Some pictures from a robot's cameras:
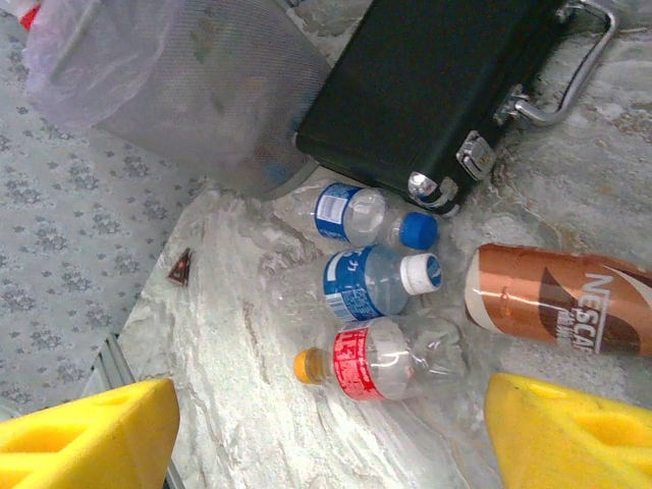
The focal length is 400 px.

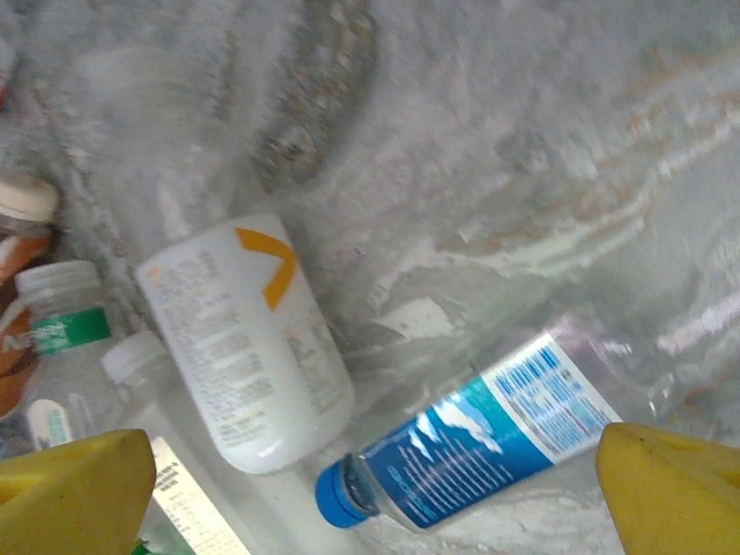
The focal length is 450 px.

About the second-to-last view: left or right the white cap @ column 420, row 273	right
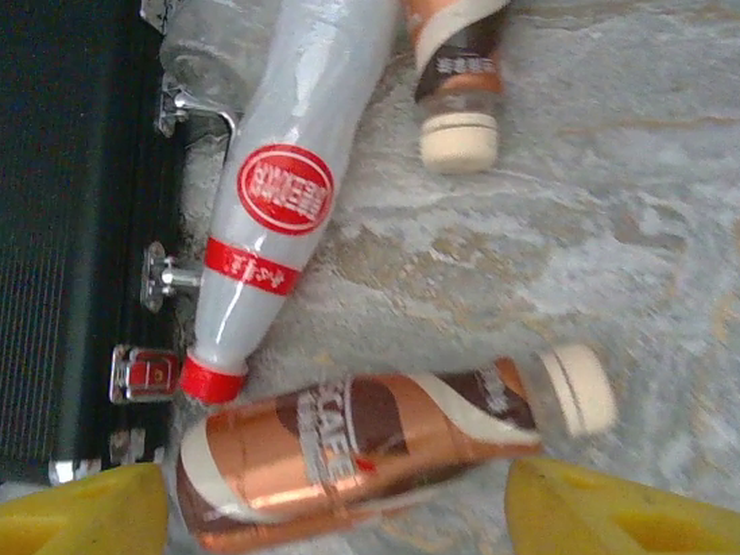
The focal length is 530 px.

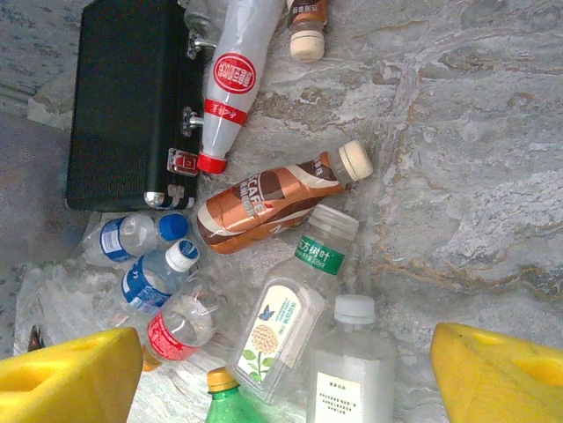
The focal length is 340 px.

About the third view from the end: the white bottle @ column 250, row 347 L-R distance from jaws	4.8 cm left
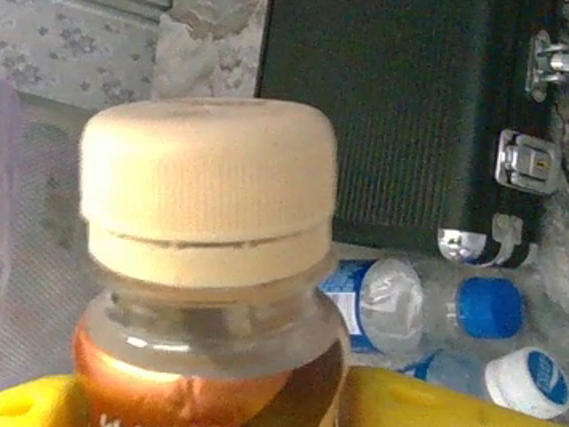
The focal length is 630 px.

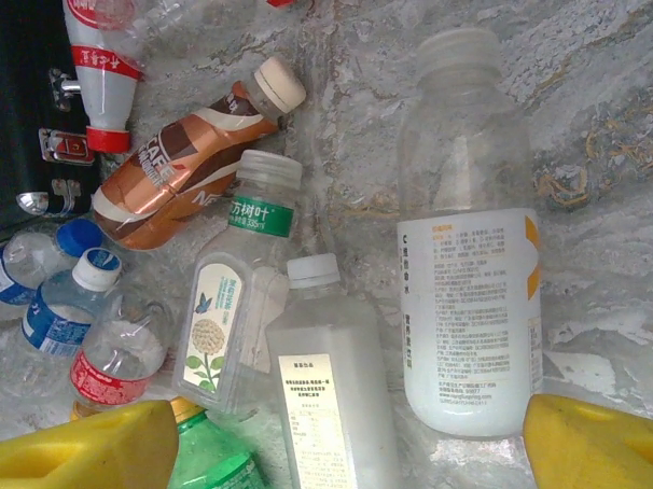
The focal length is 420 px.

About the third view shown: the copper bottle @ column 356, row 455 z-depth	18.5 cm
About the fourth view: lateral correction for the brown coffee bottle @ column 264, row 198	left
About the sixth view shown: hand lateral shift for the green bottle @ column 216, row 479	9.0 cm left
